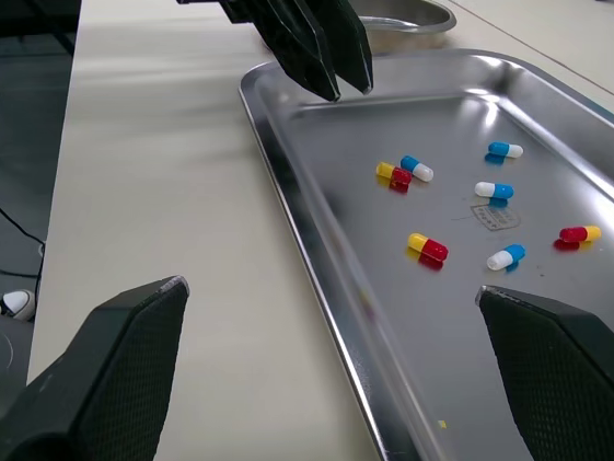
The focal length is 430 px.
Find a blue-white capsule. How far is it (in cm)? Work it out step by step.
Position in the image: (413, 164)
Edge pixels: (402, 159), (431, 178)
Size in pixels = √((431 − 402)² + (178 − 159)²) = 35 px
True size ≈ 2.0 cm
Depth = focal length × true size / size in pixels = 430 × 2.0 / 35 = 24.6 cm
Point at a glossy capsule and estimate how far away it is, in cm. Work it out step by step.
Position in the image: (427, 246)
Edge pixels: (408, 238), (446, 257)
Size in pixels = √((446 − 408)² + (257 − 238)²) = 42 px
True size ≈ 1.9 cm
Depth = focal length × true size / size in pixels = 430 × 1.9 / 42 = 19.5 cm
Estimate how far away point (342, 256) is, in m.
0.186
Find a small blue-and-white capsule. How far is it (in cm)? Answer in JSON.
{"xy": [514, 252], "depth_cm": 19.1}
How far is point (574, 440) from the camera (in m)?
0.069
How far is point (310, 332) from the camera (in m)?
0.160
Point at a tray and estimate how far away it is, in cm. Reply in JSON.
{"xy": [403, 317], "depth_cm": 16.7}
